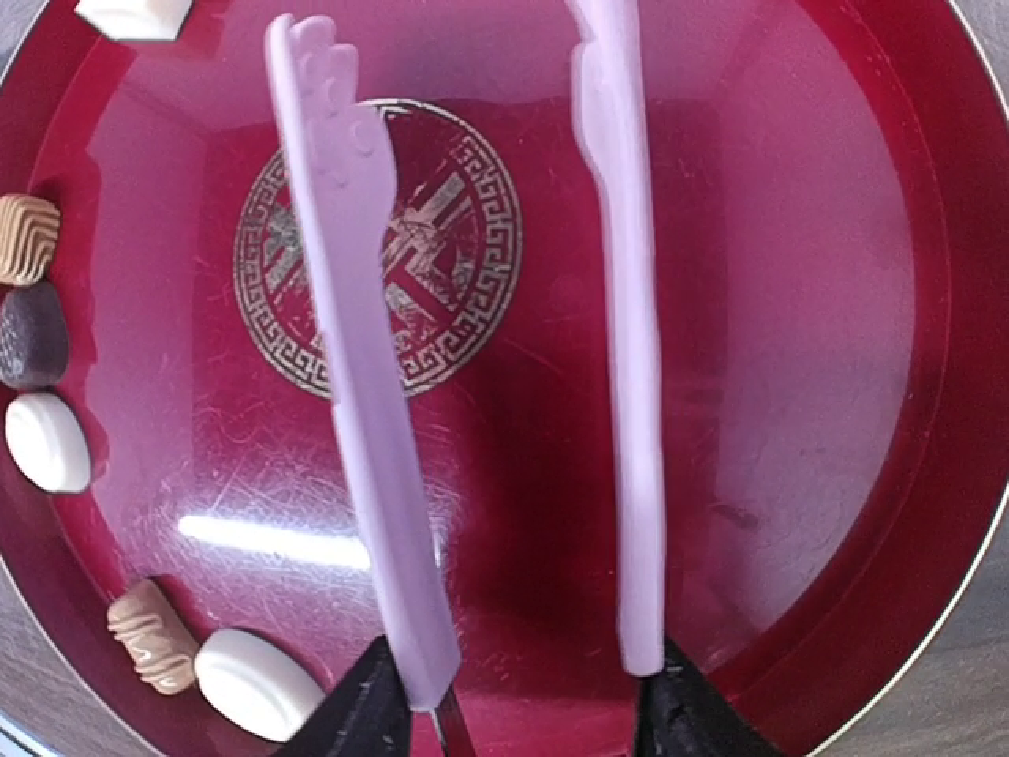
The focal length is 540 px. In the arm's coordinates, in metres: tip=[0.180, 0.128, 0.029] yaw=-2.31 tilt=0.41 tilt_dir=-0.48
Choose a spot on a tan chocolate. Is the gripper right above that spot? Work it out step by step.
Tan chocolate: pixel (160, 645)
Spot straight below the gripper: (531, 614)
Error right in the picture: about -0.101 m
Error up in the picture: about -0.019 m
Picture right, in the arm's axes = (cos(yaw), sin(yaw)) = (cos(-2.31), sin(-2.31)) = (-0.674, -0.739)
Picture up, in the arm's axes = (-sin(yaw), cos(yaw)) = (0.739, -0.674)
Move = error right * picture right + error up * picture up = -0.101 * (-0.674, -0.739) + (-0.019) * (0.739, -0.674) = (0.054, 0.087) m
Goal = tip + move = (0.180, 0.128) + (0.054, 0.087) = (0.234, 0.215) m
Length of the move = sqrt(0.054^2 + 0.087^2) = 0.102 m
Lined up (within 0.02 m)? 0.102 >= 0.02, so no
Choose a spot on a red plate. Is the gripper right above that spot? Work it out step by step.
Red plate: pixel (831, 145)
Spot straight below the gripper: (531, 614)
Error right in the picture: about 0.073 m
Error up in the picture: about 0.106 m
Picture right, in the arm's axes = (cos(yaw), sin(yaw)) = (cos(-2.31), sin(-2.31)) = (-0.674, -0.739)
Picture up, in the arm's axes = (-sin(yaw), cos(yaw)) = (0.739, -0.674)
Move = error right * picture right + error up * picture up = 0.073 * (-0.674, -0.739) + 0.106 * (0.739, -0.674) = (0.029, -0.125) m
Goal = tip + move = (0.180, 0.128) + (0.029, -0.125) = (0.209, 0.003) m
Length of the move = sqrt(0.029^2 + (-0.125)^2) = 0.128 m
Lined up (within 0.02 m)? 0.128 >= 0.02, so no
